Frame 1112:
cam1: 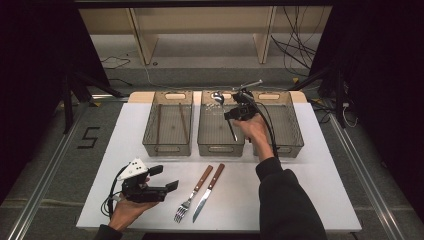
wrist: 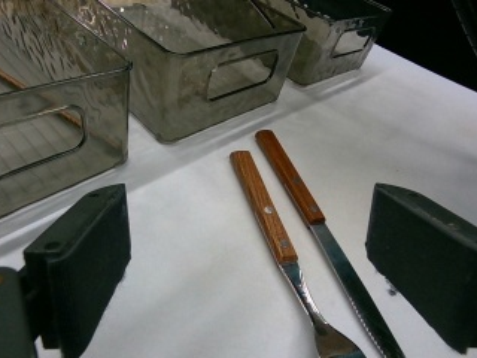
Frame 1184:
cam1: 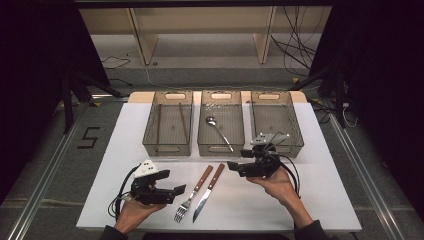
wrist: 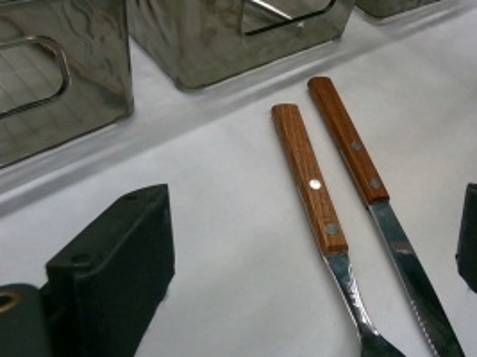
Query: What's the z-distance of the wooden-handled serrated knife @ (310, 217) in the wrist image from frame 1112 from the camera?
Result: about 227 millimeters
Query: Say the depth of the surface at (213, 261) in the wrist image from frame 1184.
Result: about 177 millimeters
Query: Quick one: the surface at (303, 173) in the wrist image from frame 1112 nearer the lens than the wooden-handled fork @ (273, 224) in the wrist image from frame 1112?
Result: no
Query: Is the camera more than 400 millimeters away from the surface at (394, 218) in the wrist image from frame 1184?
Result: no
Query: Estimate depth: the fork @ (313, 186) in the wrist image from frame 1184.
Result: about 198 millimeters
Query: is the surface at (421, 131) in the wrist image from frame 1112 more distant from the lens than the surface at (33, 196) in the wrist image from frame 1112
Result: yes
